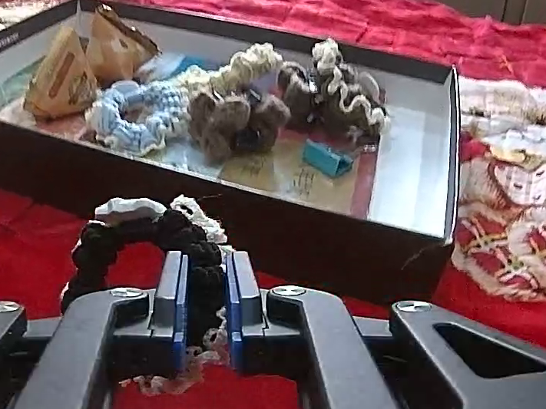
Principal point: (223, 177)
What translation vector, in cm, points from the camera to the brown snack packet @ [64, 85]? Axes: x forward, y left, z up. (34.7, 8.9, 2.6)
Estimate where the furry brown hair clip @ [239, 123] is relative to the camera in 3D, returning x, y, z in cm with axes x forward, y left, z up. (31.5, -1.7, 0.2)
